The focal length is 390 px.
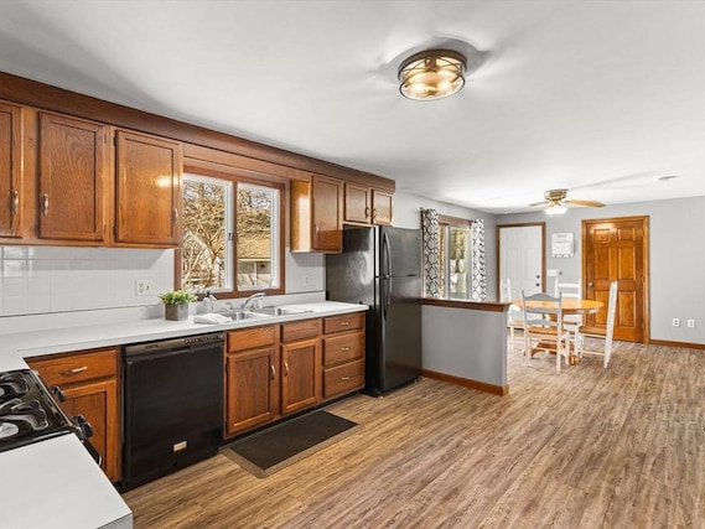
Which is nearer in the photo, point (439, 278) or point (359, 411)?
point (359, 411)

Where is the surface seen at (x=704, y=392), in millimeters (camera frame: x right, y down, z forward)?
(3509, 1276, 4096)

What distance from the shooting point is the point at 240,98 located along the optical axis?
2350 millimetres

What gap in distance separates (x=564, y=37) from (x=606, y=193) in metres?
4.61

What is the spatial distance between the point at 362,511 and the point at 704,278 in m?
6.38

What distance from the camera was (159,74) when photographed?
2.03 m

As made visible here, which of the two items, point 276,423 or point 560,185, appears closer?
point 276,423

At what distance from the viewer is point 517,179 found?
182 inches

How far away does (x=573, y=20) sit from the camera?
5.40 ft

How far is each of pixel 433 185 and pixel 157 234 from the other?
3.42 metres

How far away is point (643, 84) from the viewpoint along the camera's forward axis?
2250mm

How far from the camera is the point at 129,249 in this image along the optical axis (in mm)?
2705

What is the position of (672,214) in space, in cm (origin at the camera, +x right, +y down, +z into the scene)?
(478, -74, 612)

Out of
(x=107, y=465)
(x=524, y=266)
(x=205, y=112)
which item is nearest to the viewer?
(x=107, y=465)

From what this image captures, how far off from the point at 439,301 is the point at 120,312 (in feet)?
9.88

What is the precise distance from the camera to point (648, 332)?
632cm

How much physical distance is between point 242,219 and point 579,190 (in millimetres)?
4406

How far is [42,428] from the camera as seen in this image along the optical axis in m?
1.01

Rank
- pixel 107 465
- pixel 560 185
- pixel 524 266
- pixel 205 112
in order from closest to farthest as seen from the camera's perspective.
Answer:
pixel 107 465 → pixel 205 112 → pixel 560 185 → pixel 524 266

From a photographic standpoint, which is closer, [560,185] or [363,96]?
[363,96]

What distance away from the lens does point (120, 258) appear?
267 centimetres

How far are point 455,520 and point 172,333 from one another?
188cm

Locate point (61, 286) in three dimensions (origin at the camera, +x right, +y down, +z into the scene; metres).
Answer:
(-1.84, 0.14, 2.40)
